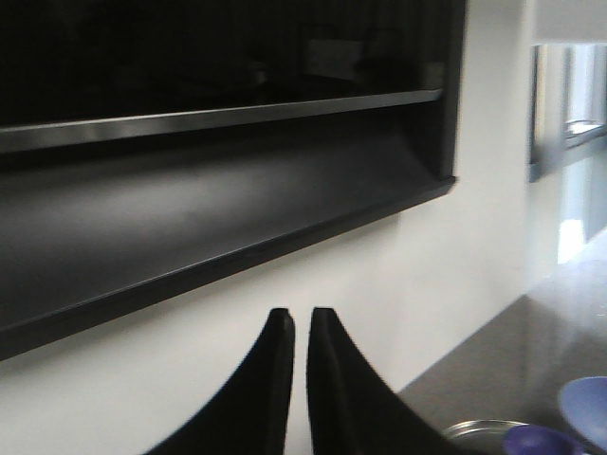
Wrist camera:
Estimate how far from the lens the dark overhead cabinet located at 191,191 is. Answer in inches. 13.9 in
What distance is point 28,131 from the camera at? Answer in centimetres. 26.3 cm
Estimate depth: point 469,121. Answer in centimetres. 69.5 cm
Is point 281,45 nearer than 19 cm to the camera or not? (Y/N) N
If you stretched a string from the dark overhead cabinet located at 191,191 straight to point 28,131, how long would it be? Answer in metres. 0.117 m
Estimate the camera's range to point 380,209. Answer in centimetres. 48.9 cm
